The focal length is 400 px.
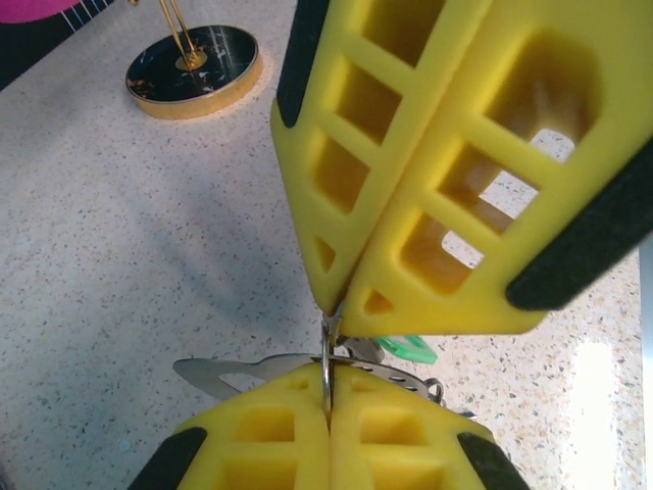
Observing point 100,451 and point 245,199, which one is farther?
point 245,199

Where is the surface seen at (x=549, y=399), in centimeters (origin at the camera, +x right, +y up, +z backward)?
(13.0, -9.1, -23.0)

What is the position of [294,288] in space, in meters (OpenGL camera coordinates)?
(-0.024, -0.032, -0.292)

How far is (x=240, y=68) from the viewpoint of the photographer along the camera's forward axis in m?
0.43

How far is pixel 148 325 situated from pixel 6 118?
36.7cm

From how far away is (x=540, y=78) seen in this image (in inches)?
1.68

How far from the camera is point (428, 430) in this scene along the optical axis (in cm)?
6.5

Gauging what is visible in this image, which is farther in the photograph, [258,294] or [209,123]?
[209,123]

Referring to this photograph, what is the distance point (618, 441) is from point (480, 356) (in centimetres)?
8.1

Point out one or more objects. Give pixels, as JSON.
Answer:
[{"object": "green tag", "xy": [408, 349]}, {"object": "flat grey keyring", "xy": [219, 373]}]

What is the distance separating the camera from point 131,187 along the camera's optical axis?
1.225ft

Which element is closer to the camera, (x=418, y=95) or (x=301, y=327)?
(x=418, y=95)

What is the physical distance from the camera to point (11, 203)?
381mm

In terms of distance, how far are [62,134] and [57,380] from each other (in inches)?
11.39

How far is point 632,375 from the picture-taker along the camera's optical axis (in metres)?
0.23

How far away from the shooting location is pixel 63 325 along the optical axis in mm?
298

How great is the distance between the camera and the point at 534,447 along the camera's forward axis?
0.714 feet

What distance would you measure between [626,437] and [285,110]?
26.2 centimetres
